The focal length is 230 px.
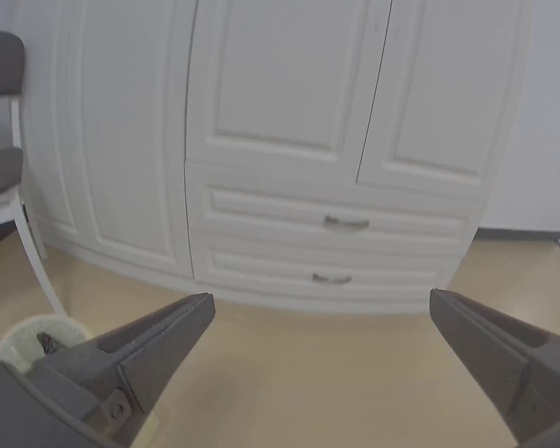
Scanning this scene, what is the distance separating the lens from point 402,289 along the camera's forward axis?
2.165 ft

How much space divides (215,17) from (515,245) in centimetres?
197.9

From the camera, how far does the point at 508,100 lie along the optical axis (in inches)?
13.47

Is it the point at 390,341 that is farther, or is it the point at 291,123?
the point at 390,341

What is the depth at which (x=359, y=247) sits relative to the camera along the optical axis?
0.585m

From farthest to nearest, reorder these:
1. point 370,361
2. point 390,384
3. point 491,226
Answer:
point 491,226, point 370,361, point 390,384

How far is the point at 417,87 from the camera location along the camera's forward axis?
0.375 m

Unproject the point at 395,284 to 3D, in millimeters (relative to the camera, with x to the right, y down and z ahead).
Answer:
(339, 192, 649)

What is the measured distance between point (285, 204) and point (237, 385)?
45.9 cm

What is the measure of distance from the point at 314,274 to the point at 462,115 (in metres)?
0.553

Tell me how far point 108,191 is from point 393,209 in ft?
2.523

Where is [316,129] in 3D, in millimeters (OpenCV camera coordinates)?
(73, -195, 449)

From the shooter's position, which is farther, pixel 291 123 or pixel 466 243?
pixel 466 243

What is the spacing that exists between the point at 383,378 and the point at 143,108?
0.899m

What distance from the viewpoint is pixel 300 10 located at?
32.8 centimetres

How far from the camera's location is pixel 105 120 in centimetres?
48.3

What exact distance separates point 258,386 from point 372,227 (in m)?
0.483

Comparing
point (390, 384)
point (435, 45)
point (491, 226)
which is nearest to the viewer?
point (435, 45)

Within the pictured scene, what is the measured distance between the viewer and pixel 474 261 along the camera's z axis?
982mm

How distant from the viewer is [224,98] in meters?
0.436

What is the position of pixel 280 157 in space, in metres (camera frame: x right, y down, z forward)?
(-0.001, -0.141, 0.488)

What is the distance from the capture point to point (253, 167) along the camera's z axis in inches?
19.87
